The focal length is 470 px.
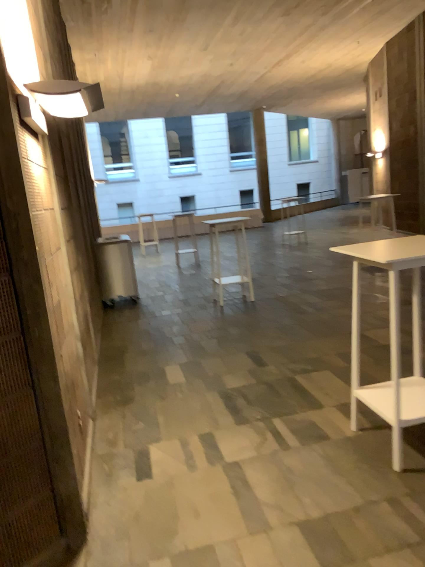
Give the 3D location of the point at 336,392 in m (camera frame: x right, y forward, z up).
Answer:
(0.93, 3.50, -0.86)

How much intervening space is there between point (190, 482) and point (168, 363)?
6.35ft

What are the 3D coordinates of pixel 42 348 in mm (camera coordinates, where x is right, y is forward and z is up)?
(-744, 2061, -309)

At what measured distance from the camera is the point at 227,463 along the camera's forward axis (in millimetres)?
2779

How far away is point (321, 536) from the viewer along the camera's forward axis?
2133 mm

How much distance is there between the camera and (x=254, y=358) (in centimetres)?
438

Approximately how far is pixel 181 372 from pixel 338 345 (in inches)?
58.8

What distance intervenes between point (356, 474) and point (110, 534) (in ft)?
4.30

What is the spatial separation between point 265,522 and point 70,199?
10.6ft

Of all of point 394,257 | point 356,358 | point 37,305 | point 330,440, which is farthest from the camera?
point 356,358

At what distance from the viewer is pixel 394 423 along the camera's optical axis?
255 centimetres

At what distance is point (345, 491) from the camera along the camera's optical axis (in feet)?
7.89

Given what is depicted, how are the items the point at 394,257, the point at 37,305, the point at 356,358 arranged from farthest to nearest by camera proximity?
the point at 356,358 → the point at 394,257 → the point at 37,305

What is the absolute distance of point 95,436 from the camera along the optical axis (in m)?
3.19

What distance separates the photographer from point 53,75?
3678 mm

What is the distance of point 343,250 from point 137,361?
2.64 metres

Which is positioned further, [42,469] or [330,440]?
[330,440]

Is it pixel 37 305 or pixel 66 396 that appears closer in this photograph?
pixel 37 305

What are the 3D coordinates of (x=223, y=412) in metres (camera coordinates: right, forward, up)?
(0.09, 3.42, -0.98)

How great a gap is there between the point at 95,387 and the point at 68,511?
182 centimetres

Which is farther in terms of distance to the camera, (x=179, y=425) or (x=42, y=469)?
(x=179, y=425)

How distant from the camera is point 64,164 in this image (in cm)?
412

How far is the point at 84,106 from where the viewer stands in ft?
8.50
